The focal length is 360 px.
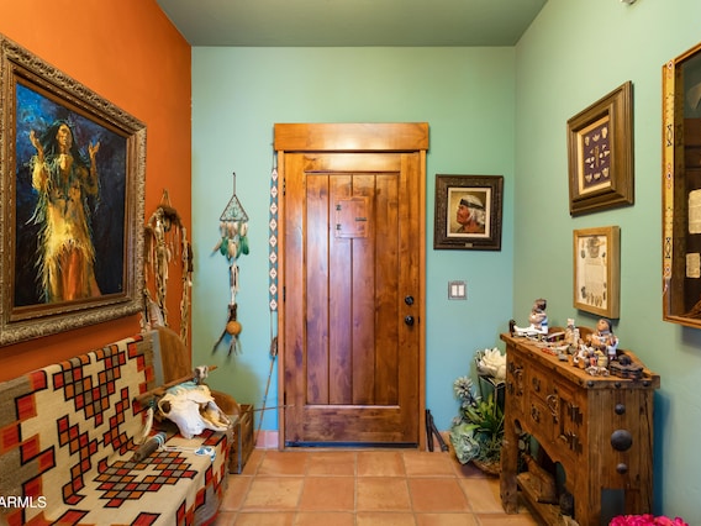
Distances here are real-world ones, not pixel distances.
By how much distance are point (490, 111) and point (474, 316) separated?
149cm

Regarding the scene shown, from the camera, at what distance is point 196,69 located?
262 centimetres

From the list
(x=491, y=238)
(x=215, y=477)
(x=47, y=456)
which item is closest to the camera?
(x=47, y=456)

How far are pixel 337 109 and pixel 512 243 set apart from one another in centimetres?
160

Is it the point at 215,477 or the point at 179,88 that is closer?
the point at 215,477

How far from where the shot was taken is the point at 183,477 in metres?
1.42

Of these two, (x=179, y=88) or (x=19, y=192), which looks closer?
(x=19, y=192)

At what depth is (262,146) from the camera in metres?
2.63

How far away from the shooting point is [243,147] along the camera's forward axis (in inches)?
104

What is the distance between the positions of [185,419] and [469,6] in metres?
2.77

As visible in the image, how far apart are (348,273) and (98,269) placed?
1466 mm

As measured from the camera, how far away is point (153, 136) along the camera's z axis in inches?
84.9

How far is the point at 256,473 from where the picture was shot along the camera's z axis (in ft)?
7.46

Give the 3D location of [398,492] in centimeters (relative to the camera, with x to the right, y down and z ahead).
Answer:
(28, 132, 208)

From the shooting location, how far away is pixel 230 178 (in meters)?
2.64

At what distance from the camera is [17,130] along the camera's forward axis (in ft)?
4.10

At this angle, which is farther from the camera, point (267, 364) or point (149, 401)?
point (267, 364)

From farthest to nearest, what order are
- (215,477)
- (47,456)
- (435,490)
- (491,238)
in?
1. (491,238)
2. (435,490)
3. (215,477)
4. (47,456)

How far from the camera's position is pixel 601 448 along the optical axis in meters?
1.22

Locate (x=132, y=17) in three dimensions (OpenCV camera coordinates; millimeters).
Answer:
(-1166, -1313, 1940)

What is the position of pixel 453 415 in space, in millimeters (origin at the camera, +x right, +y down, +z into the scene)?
(753, 1112, 2615)

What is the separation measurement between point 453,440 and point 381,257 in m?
1.31

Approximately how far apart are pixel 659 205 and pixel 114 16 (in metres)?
2.55
